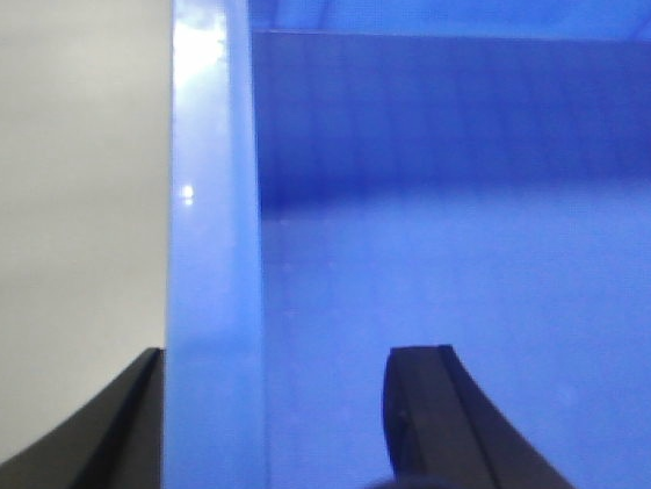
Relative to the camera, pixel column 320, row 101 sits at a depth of 29.7 centimeters.
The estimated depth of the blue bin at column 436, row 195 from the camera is 29.0 centimeters.
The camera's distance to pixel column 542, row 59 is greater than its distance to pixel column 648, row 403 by 6.3 centimeters.
